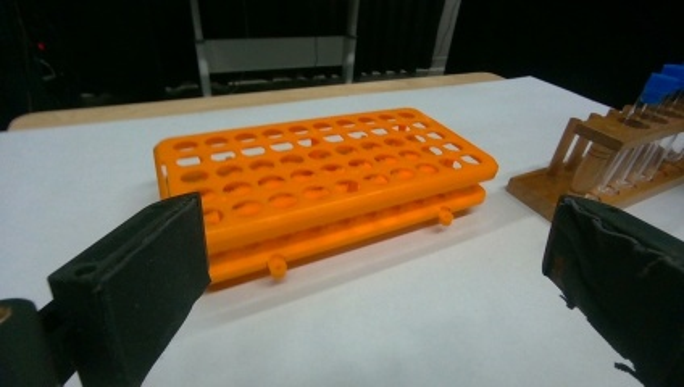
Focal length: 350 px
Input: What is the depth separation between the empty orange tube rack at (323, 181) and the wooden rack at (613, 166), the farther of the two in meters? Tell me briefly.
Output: The gap is 0.047 m.
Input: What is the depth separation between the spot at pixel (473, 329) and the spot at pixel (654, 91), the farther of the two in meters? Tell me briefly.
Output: The gap is 0.049 m.
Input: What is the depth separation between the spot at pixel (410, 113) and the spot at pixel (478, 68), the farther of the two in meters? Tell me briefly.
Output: The gap is 1.120 m.
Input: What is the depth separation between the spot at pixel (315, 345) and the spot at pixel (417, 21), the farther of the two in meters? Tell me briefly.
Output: The gap is 2.284 m.
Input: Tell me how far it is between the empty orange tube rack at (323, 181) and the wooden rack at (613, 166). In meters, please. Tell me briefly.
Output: Roughly 0.241 m.
